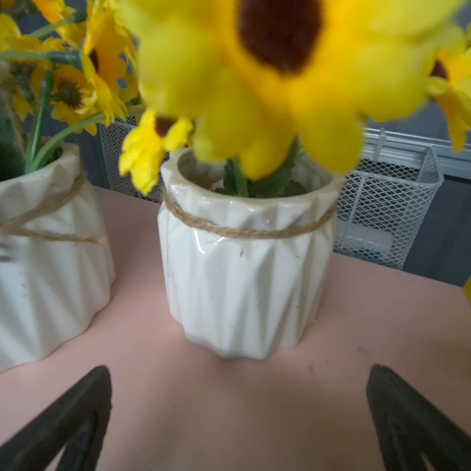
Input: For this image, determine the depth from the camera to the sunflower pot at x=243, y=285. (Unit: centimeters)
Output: 11.0
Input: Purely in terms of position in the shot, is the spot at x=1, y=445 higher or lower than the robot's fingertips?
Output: lower
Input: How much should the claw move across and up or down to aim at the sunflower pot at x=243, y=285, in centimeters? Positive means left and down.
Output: 0.1, -2.0
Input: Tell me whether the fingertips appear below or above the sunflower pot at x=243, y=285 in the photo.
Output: below
